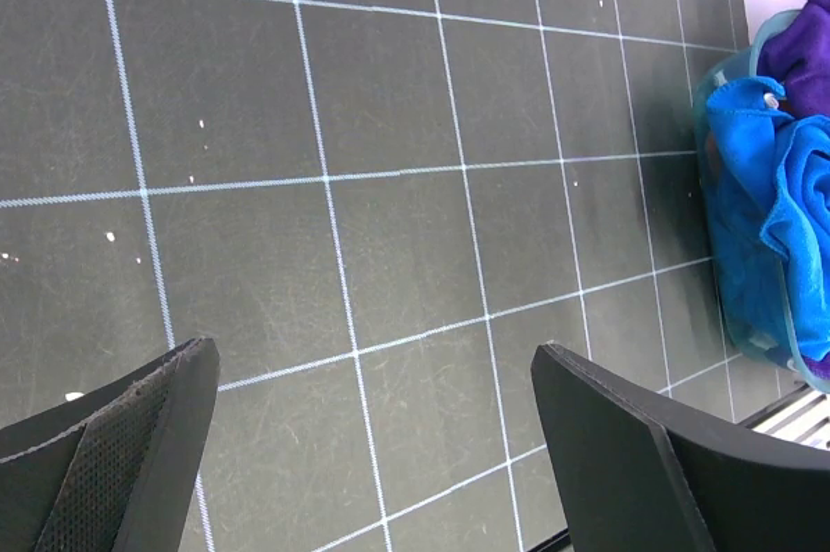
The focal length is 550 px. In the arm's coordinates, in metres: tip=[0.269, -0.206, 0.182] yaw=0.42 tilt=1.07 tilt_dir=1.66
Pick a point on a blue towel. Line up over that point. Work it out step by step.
Blue towel: pixel (766, 203)
Going straight down, the gripper lands at: (216, 350)
Gap right in the picture ≈ 0.420 m
Gap up in the picture ≈ 0.120 m
Picture right, in the arm's axes = (cos(yaw), sin(yaw)) = (cos(0.42), sin(0.42)) = (0.913, 0.408)
Picture up, in the arm's axes = (-sin(yaw), cos(yaw)) = (-0.408, 0.913)
Move = gap right × picture right + gap up × picture up = 0.420 × (0.913, 0.408) + 0.120 × (-0.408, 0.913) = (0.335, 0.281) m
New position = tip + move = (0.269, -0.206) + (0.335, 0.281) = (0.604, 0.075) m
Distance to move = √(0.335² + 0.281²) = 0.437 m
Lined up before moving (within 0.02 m)? 0.437 ≥ 0.02, so no
